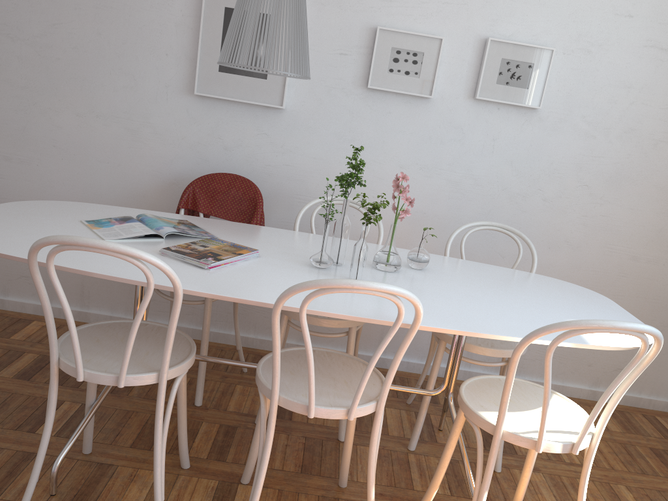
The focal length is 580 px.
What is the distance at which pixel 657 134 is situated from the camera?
2.78 meters

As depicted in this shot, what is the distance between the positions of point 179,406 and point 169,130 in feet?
4.83

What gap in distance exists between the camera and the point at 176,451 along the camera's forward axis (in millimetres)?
2127

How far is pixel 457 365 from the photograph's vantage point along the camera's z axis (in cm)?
207

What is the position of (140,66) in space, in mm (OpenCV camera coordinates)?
(-921, -926, 2755)

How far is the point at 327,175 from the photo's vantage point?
2867mm

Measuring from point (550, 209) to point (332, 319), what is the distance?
4.46 feet

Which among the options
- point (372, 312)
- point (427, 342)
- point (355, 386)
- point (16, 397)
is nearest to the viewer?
point (372, 312)

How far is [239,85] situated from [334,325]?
126 cm

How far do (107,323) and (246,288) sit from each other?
0.57 metres

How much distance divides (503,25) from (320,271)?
1.58 metres

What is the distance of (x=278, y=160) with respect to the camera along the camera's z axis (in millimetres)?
2855

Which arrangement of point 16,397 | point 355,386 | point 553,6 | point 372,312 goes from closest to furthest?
point 372,312, point 355,386, point 16,397, point 553,6

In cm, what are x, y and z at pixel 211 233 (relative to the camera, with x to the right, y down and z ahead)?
(-46, -10, 218)

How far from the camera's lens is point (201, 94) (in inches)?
108

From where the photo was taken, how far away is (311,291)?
5.59 feet

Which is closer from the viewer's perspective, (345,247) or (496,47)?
(345,247)

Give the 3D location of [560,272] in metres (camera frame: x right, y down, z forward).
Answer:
(1.16, 0.06, 2.97)

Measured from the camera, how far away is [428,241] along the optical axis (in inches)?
116

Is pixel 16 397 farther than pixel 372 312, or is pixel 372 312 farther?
pixel 16 397

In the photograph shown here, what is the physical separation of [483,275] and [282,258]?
0.78 m

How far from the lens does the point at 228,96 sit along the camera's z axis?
2737mm
